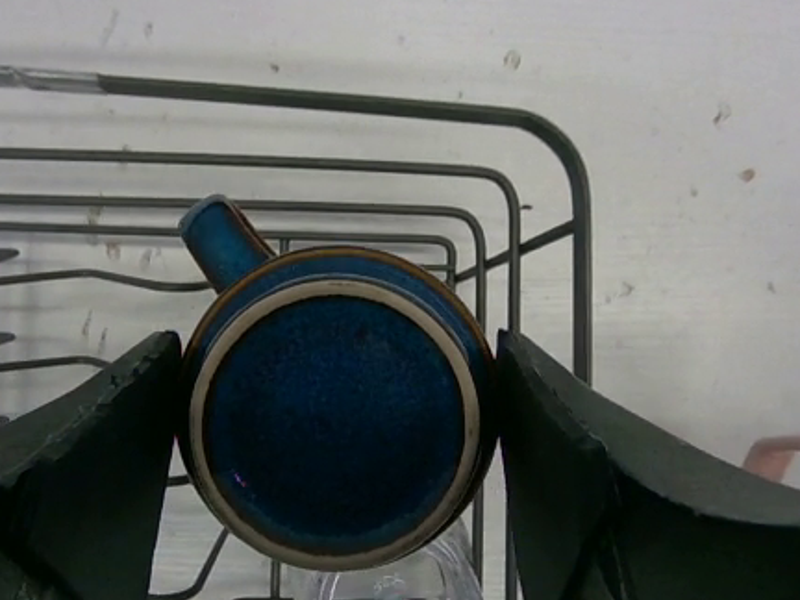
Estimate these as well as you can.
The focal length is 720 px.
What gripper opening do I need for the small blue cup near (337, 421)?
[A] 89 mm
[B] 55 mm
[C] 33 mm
B
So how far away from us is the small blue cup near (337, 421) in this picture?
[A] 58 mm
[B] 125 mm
B
